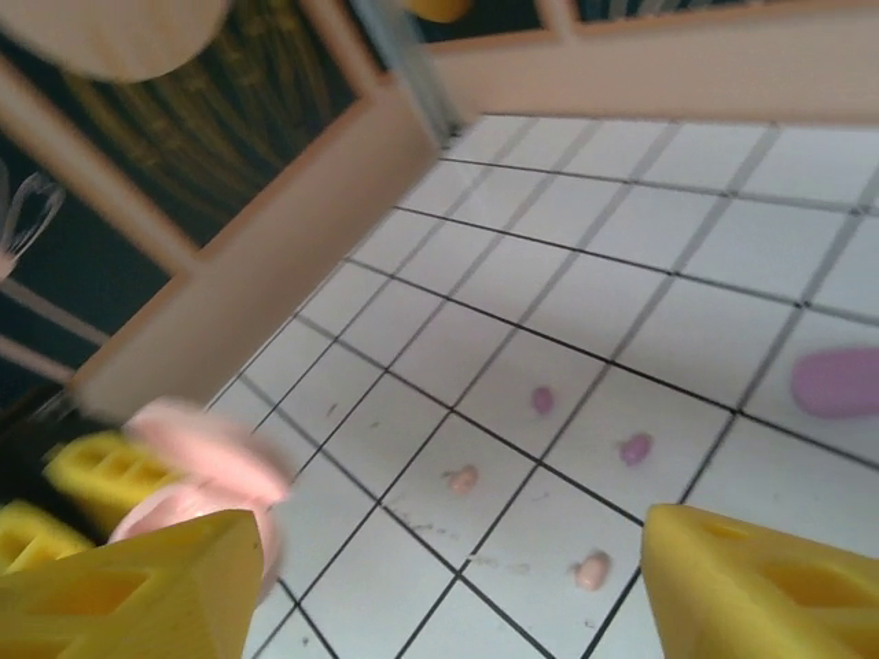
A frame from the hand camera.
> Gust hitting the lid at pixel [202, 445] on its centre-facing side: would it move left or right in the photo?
left
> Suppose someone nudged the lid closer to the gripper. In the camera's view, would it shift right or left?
right
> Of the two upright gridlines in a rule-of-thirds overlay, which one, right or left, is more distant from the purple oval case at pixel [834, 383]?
left
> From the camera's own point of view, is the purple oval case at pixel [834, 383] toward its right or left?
right
